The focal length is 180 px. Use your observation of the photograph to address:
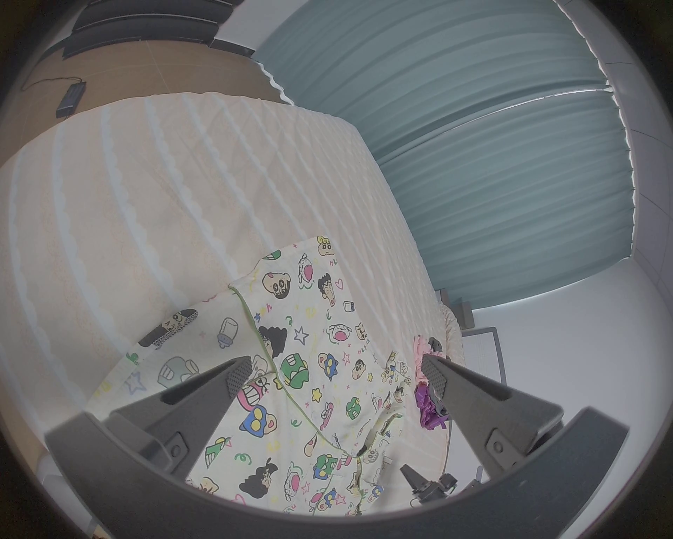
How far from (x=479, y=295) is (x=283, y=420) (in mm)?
2105

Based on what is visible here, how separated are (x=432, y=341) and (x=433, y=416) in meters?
0.379

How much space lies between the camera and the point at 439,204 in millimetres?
1271

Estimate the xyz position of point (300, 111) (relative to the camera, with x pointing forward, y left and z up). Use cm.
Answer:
(48.9, 11.9, 53.6)

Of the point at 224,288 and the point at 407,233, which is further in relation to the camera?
the point at 407,233

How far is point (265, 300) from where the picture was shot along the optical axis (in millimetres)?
235

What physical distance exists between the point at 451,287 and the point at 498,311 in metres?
0.578

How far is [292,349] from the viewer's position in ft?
0.806

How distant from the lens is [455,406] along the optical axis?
0.057m

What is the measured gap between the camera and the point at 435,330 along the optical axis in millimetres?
999

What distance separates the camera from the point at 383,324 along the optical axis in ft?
1.628

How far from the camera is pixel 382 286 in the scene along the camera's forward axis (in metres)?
0.551

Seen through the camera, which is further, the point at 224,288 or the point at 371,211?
the point at 371,211

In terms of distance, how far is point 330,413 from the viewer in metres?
0.255

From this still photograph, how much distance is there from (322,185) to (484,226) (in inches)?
57.52

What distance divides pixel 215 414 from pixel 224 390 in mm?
12

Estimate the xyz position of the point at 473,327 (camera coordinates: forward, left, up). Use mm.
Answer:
(1489, -1363, -584)

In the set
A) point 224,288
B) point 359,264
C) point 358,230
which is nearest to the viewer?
point 224,288

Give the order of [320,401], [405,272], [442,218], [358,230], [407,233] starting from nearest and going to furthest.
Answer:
1. [320,401]
2. [358,230]
3. [405,272]
4. [407,233]
5. [442,218]

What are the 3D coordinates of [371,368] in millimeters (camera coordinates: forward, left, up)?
(384, -82, -230)

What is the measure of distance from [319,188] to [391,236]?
1.464 ft

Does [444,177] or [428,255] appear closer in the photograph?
[444,177]

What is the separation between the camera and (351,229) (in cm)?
49.5
